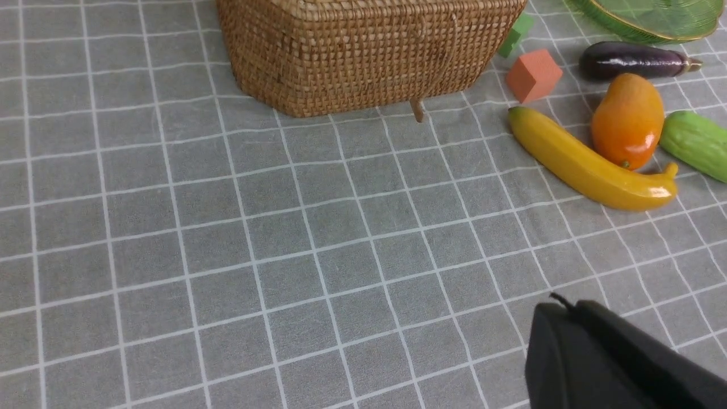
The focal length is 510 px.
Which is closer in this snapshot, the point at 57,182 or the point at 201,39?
the point at 57,182

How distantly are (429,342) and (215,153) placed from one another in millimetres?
234

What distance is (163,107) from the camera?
1.443 ft

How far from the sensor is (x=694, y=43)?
0.670 m

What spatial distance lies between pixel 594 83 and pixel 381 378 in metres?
0.420

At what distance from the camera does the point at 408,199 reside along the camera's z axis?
1.497 ft

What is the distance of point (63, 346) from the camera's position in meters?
0.340

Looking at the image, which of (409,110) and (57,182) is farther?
(409,110)

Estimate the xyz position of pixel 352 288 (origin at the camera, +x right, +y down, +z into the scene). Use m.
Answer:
(-0.011, 0.062, 0.406)

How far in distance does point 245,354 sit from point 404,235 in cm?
16.2

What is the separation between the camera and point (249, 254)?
398 mm

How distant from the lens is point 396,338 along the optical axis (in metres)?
0.395

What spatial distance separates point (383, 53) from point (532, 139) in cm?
16.9

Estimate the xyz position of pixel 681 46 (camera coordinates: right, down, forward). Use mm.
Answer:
(401, -211, 658)

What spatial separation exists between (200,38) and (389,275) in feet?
0.927

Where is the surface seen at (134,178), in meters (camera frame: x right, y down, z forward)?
(-0.183, -0.025, 0.404)

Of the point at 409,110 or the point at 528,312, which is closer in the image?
the point at 528,312

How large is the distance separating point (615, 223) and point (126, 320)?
1.433ft

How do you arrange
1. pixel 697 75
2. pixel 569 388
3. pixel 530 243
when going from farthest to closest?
pixel 697 75 → pixel 530 243 → pixel 569 388

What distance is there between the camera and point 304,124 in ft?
1.527

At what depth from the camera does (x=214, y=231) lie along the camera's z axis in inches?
15.76

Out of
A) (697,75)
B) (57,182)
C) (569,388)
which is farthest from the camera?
(697,75)

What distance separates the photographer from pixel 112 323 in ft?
1.159
